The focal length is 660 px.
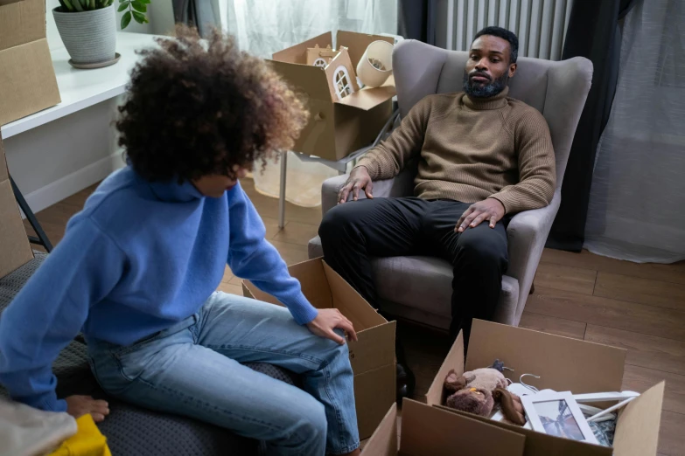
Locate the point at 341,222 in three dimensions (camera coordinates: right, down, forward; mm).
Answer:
(-3, -17, 1939)

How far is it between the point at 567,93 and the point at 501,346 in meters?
0.87

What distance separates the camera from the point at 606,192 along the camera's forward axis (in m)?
2.60

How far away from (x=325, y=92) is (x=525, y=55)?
850 millimetres

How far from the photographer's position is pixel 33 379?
1.09m

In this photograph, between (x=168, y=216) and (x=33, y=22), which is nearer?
(x=168, y=216)

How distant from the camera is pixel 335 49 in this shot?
9.09 feet

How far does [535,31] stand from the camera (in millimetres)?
2496

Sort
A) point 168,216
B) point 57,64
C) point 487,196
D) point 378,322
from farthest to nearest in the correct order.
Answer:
1. point 57,64
2. point 487,196
3. point 378,322
4. point 168,216

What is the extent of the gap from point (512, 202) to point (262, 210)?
1.37m

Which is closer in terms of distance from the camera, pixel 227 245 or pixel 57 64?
pixel 227 245

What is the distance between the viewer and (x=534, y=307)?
229cm

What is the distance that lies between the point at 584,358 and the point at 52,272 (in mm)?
1241

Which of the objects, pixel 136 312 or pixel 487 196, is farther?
pixel 487 196

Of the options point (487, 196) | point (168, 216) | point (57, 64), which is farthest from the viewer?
point (57, 64)

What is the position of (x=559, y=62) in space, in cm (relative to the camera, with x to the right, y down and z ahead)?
(71, -54, 215)

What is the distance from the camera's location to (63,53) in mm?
2836

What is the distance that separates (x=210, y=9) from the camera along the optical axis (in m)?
3.13

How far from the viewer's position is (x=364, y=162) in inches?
84.7

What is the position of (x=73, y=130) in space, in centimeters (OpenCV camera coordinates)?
(-126, -46, 307)

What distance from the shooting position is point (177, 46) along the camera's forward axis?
110 cm

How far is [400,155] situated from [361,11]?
0.96m

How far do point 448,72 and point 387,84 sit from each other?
0.27m
